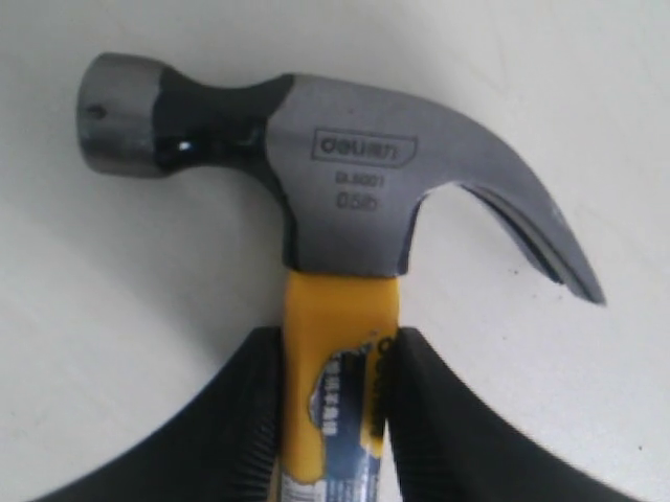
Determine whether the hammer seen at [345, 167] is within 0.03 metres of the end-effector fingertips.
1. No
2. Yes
1

